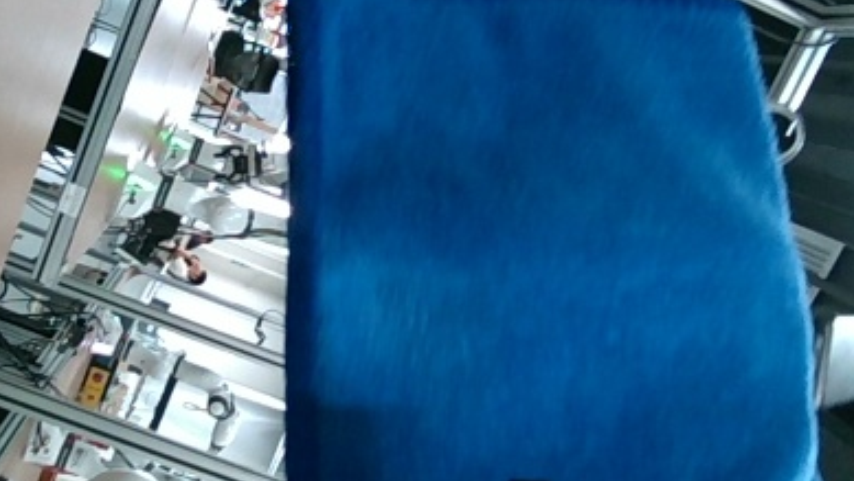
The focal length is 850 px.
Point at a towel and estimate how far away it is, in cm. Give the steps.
Pixel: (547, 330)
Opposite edges: (287, 289), (793, 226)
Size in pixels = √((793 − 287)² + (289 − 226)²) = 510 px
Real size ≈ 11.3 cm
Distance = focal length × real size / size in pixels = 850 × 11.3 / 510 = 18.8 cm
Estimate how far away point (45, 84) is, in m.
1.303
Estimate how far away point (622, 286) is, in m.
0.179
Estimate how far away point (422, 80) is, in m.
0.189
